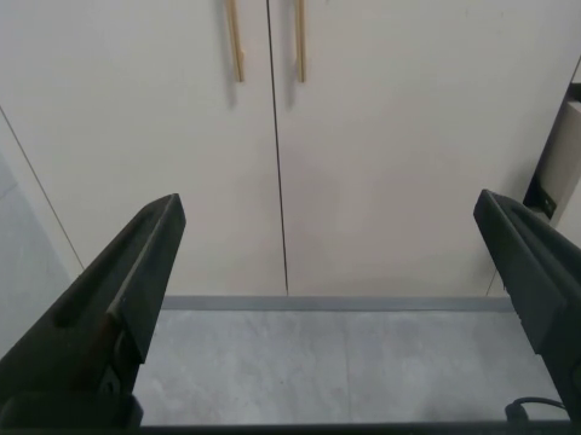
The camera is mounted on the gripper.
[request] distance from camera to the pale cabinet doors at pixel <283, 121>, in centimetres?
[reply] It's about 57.4 cm away.
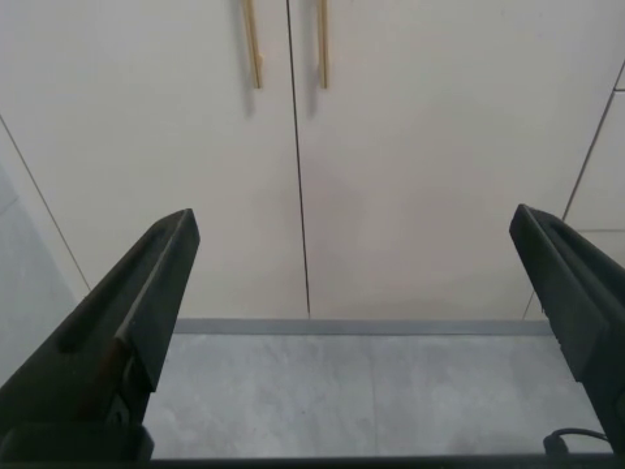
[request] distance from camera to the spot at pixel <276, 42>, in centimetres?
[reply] It's about 50.8 cm away.
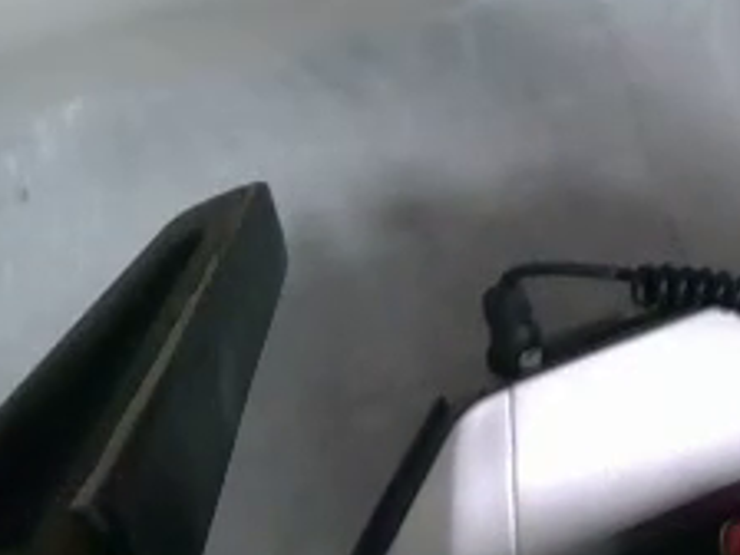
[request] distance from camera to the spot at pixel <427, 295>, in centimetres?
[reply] It's about 74.6 cm away.
